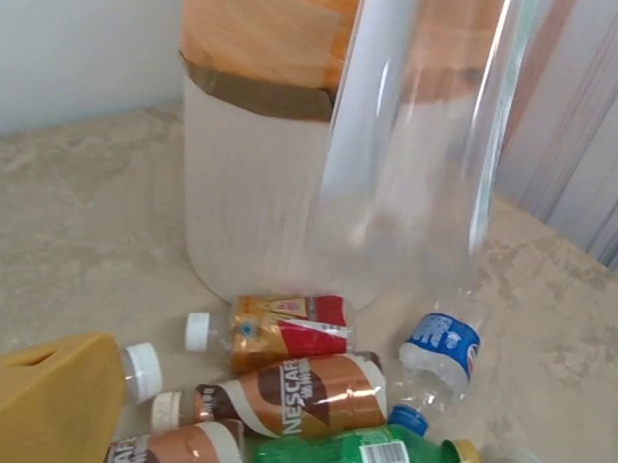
Prompt: Compared with the label, is the white cap seen at (x=197, y=329) on the right or the left in the picture?
Response: left

Prompt: For the white cap seen at (x=197, y=329), the stationary target, which direction must the green bottle be moved horizontally in the image?
Response: left

Prompt: With respect to the picture, does the green bottle head down or up to reach the label?
Response: up

Prompt: Answer up or down. In the frame, which way is the green bottle from the white cap seen at (x=197, y=329)?
Response: down

